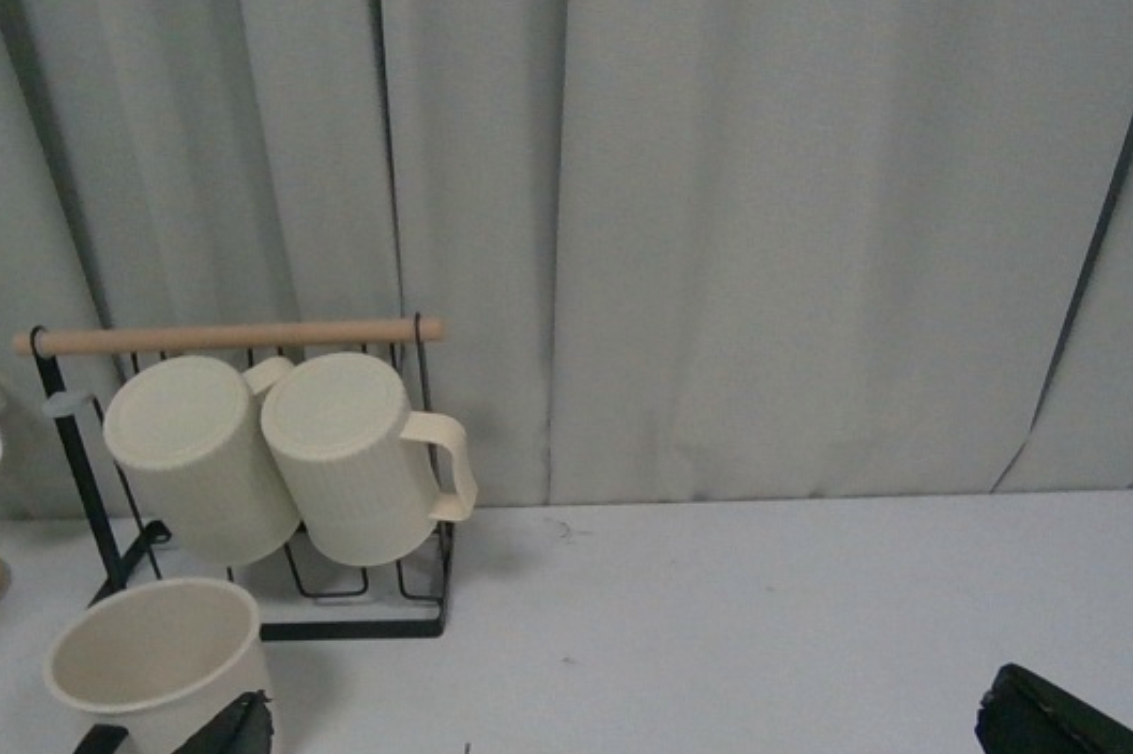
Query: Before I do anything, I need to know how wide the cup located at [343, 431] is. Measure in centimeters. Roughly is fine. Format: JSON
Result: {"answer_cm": 9}
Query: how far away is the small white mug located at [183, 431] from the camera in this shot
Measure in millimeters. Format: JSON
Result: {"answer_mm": 426}
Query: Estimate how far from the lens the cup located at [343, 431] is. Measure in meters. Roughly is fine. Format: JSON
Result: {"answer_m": 0.43}
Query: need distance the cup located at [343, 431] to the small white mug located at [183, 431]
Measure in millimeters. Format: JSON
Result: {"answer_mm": 81}
